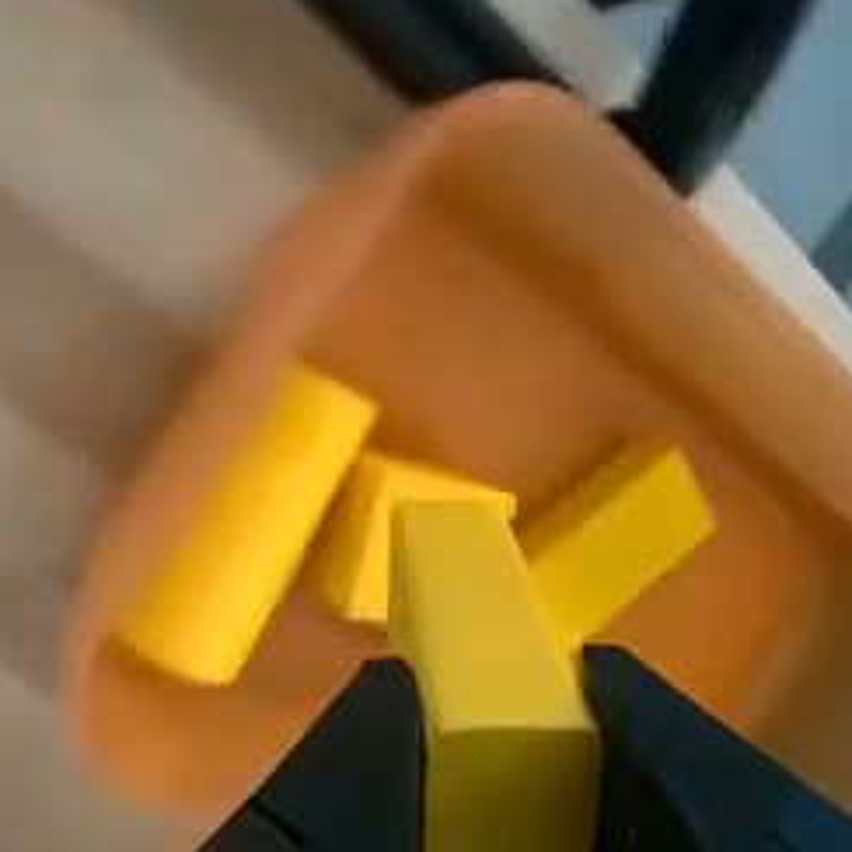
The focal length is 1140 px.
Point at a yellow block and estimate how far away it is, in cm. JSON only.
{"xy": [511, 790], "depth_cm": 8.7}
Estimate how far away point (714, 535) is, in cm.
28.8
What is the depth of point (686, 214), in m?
0.197
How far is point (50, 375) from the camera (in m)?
0.222
